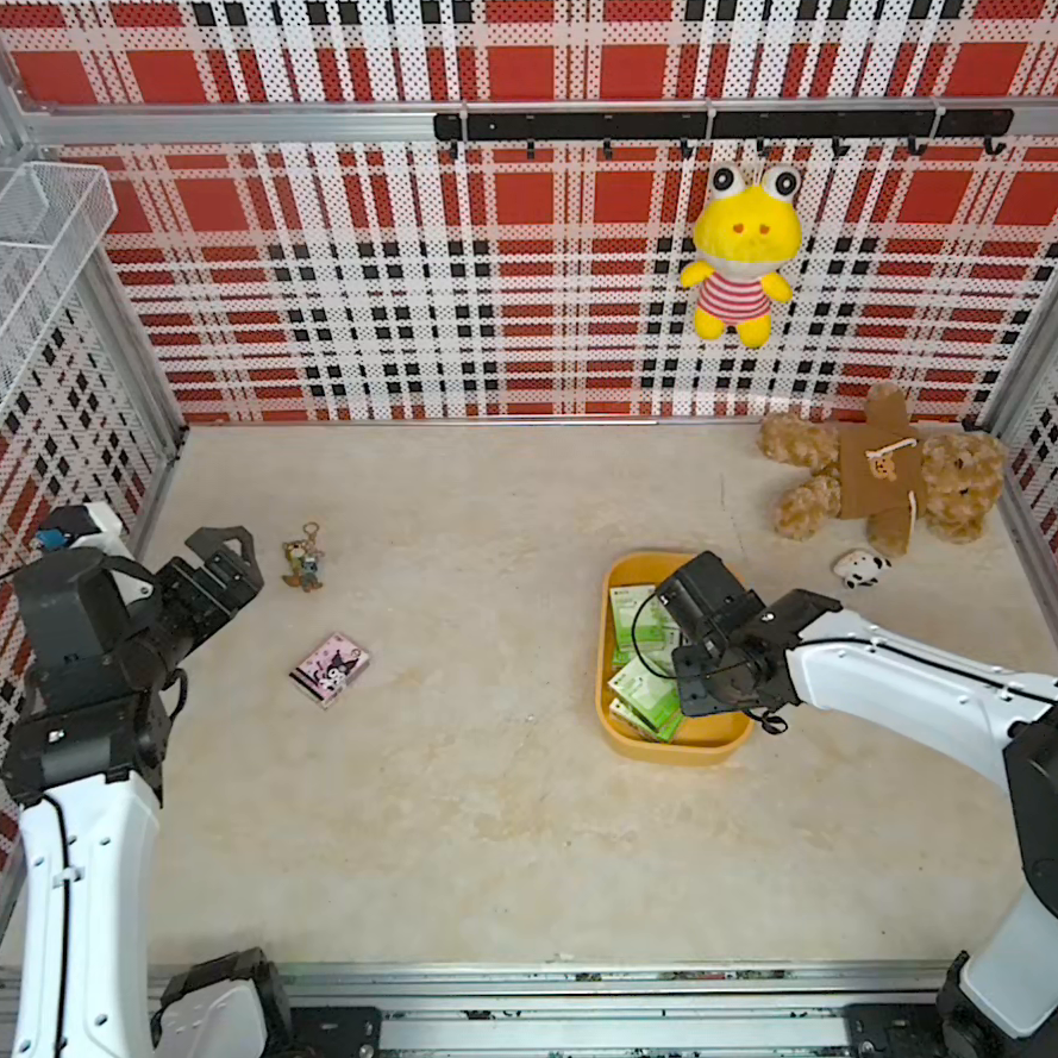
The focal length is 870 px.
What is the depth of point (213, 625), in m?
0.682
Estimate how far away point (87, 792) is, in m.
0.498
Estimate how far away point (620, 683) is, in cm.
91.8
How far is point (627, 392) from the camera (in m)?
1.280
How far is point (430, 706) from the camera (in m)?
0.967
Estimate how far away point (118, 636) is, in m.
0.583
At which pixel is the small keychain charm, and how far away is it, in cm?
(305, 569), 107.0 cm
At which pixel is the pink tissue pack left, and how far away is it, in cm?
(336, 663), 97.1 cm
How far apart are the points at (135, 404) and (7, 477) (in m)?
0.298
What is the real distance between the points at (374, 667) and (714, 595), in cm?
44.5
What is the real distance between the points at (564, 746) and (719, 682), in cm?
25.4
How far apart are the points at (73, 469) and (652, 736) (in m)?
0.748
